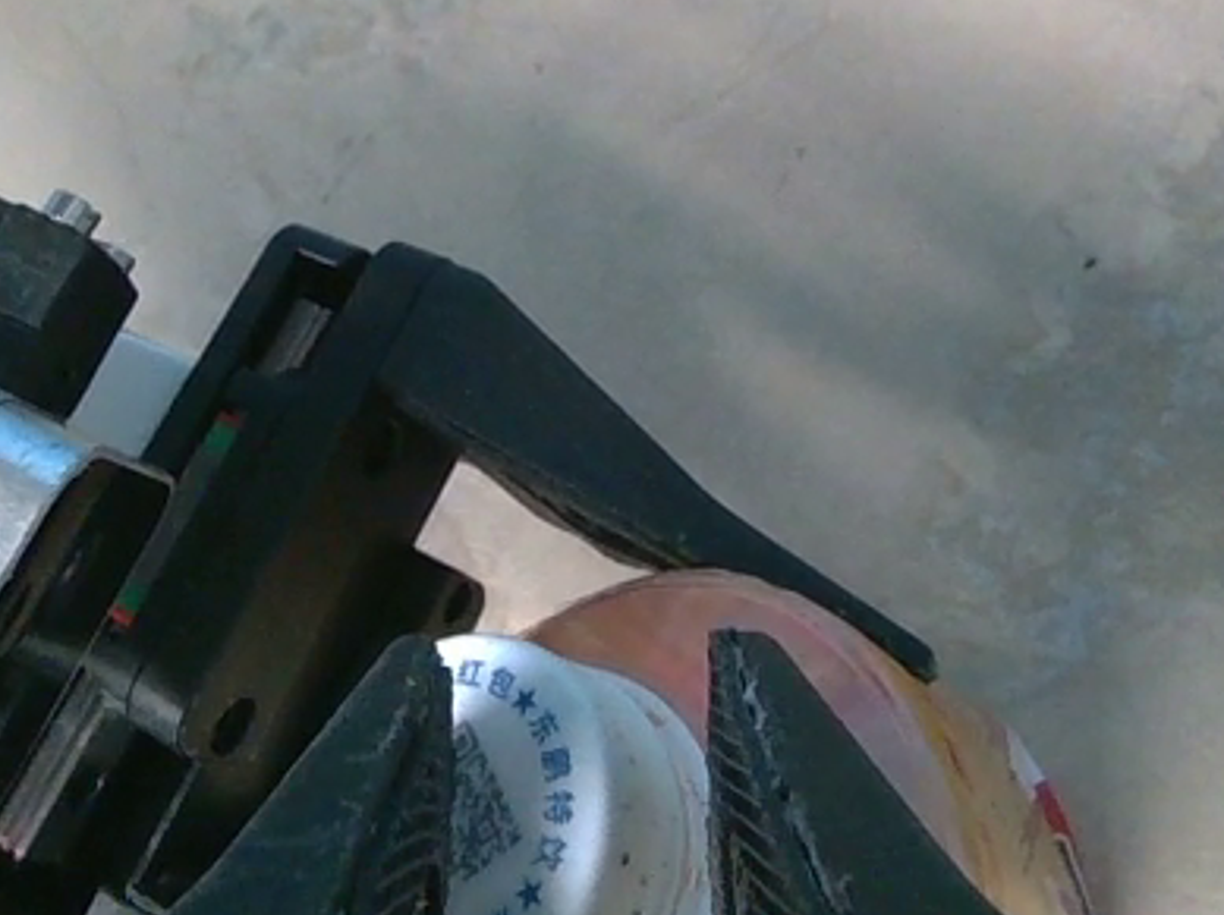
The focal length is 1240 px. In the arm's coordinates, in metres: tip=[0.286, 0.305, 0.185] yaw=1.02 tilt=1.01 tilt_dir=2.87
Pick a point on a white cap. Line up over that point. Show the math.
White cap: at (577, 885)
Spot straight below the gripper: (585, 702)
Gap right in the image ≈ 0.002 m
Gap up in the image ≈ -0.013 m
Image right, in the arm's axes = (cos(yaw), sin(yaw)) = (cos(1.02), sin(1.02)) = (0.523, 0.852)
Image up, in the arm's axes = (-sin(yaw), cos(yaw)) = (-0.852, 0.523)
Move = gap right · image right + gap up · image up = 0.002 · (0.523, 0.852) + (-0.013) · (-0.852, 0.523) = (0.012, -0.005) m
Goal = tip + move = (0.286, 0.305) + (0.012, -0.005) = (0.298, 0.300) m
Distance to move = √(0.012² + (-0.005)²) = 0.013 m
Lined up already (within 0.02 m)? 0.013 < 0.02, so yes
